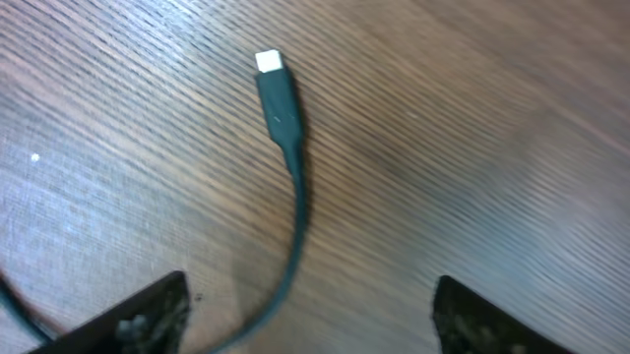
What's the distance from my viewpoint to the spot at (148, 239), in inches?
4.9 in.

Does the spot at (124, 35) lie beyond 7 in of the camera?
No.

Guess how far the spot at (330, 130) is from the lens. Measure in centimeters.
11.6 cm.

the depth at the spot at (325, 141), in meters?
0.117 m.

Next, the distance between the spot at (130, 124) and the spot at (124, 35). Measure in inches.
1.2 in.

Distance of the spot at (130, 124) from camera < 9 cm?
No.

